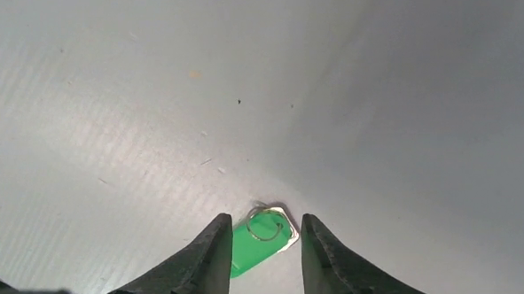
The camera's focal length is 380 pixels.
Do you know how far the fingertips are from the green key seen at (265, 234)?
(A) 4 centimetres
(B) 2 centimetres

A

